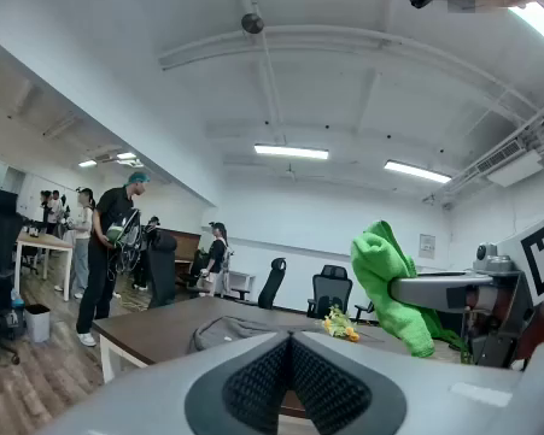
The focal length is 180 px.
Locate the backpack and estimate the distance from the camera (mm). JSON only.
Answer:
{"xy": [230, 331], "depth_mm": 554}

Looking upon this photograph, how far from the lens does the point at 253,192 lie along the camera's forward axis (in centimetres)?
436.8

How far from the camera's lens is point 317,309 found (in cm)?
195.5

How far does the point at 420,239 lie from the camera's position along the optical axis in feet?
11.073

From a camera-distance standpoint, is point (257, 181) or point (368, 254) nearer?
point (368, 254)

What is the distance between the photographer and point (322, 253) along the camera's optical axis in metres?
3.780

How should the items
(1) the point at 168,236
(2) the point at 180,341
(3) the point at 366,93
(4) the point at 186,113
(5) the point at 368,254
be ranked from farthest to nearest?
(4) the point at 186,113, (3) the point at 366,93, (1) the point at 168,236, (2) the point at 180,341, (5) the point at 368,254

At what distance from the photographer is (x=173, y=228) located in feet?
14.747

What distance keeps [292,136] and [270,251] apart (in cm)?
240.0

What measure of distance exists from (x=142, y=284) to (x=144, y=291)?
171mm

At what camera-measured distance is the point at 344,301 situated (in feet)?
6.437

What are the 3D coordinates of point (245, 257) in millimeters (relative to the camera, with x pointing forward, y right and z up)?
(4075, -615, -900)

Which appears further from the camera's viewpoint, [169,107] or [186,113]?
[186,113]

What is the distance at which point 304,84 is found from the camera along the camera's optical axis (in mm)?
2324

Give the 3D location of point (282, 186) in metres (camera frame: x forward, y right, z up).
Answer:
(4.281, 0.249, 0.740)

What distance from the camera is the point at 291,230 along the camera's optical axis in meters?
3.985

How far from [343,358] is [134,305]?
3.284m

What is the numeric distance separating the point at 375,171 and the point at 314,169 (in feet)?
4.339
